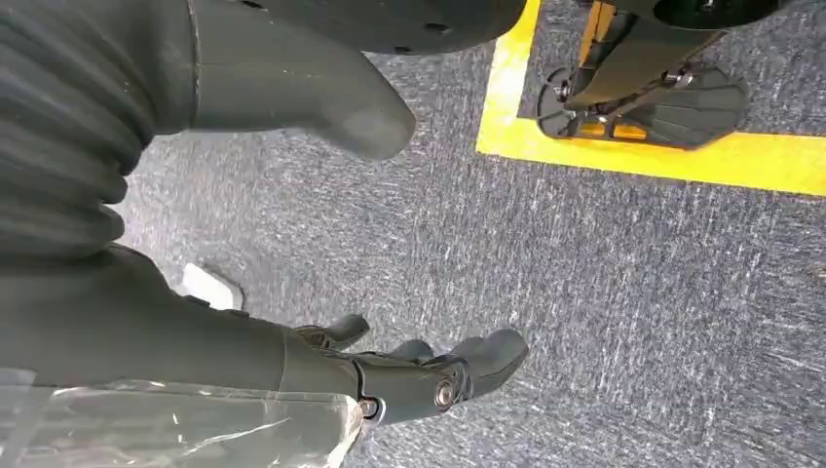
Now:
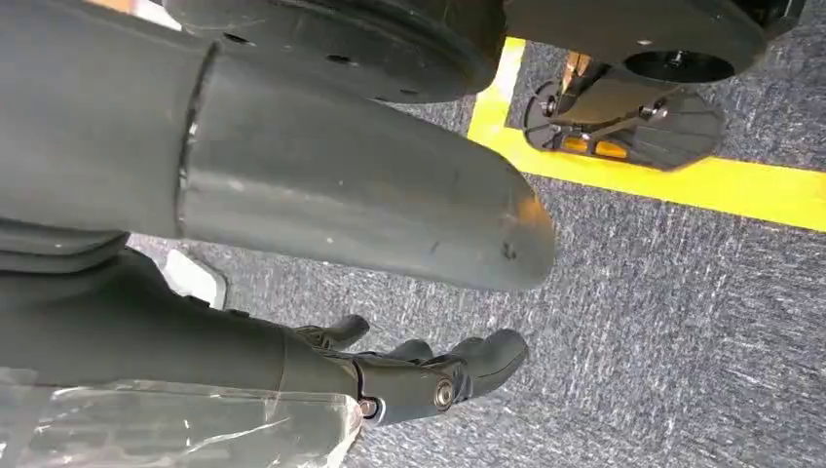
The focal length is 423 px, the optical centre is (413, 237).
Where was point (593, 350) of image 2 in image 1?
[623, 340]
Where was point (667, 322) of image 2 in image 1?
[700, 306]
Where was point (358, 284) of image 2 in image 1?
[375, 286]
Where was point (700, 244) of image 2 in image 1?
[730, 223]
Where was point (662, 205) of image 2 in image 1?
[687, 185]
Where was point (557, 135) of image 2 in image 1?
[572, 121]
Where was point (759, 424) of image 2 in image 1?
[808, 410]
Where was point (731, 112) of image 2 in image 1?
[754, 84]
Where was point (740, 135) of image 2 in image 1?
[766, 107]
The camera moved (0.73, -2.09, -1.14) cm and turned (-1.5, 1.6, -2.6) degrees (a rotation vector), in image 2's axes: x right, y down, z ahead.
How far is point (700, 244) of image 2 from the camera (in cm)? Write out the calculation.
Same point in image 1: (730, 223)
Lens distortion: small
With the camera's turn undone = (730, 223) rotated by (1.5, -1.6, 2.6) degrees = (713, 226)
Disparity in y = 226 - 244 = -18 px
Pixels from centre = 226 - 237 = -11 px
Depth = (focal length × move down - pixels from centre × move ahead) / disparity = (423 × (-2.09) - (-11) × (-1.14)) / (-18) = (-884.07 - 12.54) / (-18) = -896.61 / (-18) = 49.8 cm
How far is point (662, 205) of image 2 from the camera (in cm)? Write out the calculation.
Same point in image 1: (687, 185)
Lens distortion: small
With the camera's turn undone = (687, 185) rotated by (1.5, -1.6, 2.6) degrees = (674, 187)
Disparity in y = 187 - 205 = -18 px
Pixels from centre = 187 - 237 = -50 px
Depth = (focal length × move down - pixels from centre × move ahead) / disparity = (423 × (-2.09) - (-50) × (-1.14)) / (-18) = (-884.07 - 57) / (-18) = -941.07 / (-18) = 52.3 cm
